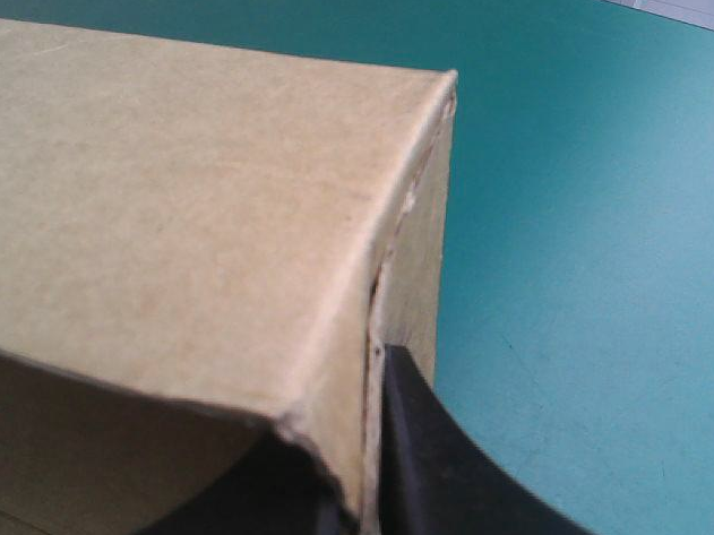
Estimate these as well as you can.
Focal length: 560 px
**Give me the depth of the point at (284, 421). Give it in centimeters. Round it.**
roughly 7 cm

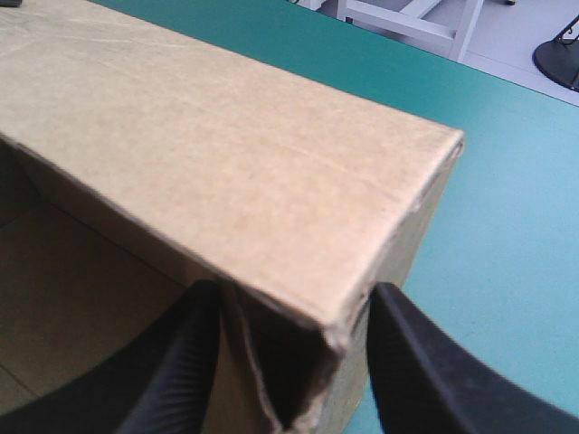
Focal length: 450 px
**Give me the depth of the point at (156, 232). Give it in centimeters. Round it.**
roughly 10 cm

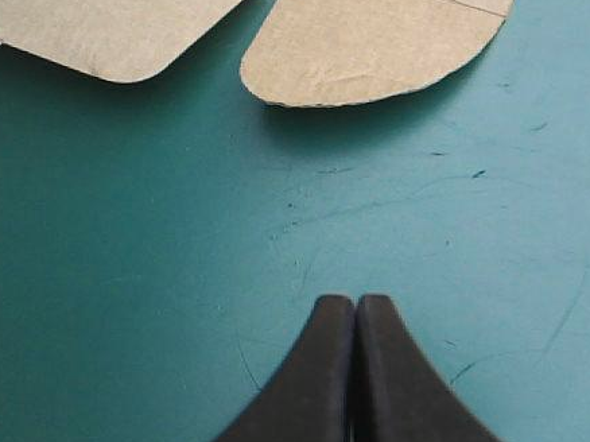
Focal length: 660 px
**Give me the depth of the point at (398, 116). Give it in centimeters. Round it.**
roughly 28 cm

